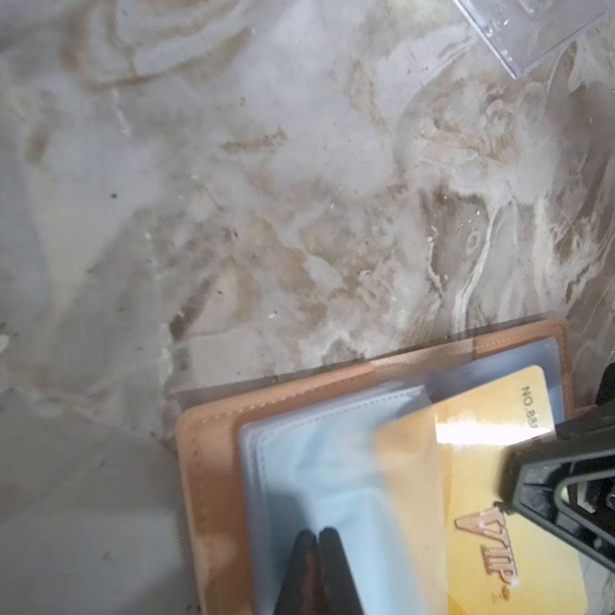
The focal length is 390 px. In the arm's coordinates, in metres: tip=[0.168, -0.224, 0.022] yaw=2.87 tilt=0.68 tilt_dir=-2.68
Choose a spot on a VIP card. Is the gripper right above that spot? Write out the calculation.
VIP card: at (532, 575)
Going straight down, the gripper lands at: (282, 529)
Error right in the picture ≈ 0.076 m
Error up in the picture ≈ -0.022 m
Picture right, in the arm's axes = (cos(yaw), sin(yaw)) = (cos(2.87), sin(2.87)) = (-0.963, 0.268)
Picture up, in the arm's axes = (-sin(yaw), cos(yaw)) = (-0.268, -0.963)
Move = error right × picture right + error up × picture up = 0.076 × (-0.963, 0.268) + (-0.022) × (-0.268, -0.963) = (-0.067, 0.042) m
Target = tip + move = (0.168, -0.224) + (-0.067, 0.042) = (0.101, -0.182) m
Distance to move = √((-0.067)² + 0.042²) = 0.079 m
Lined up (within 0.02 m)? 0.079 ≥ 0.02, so no
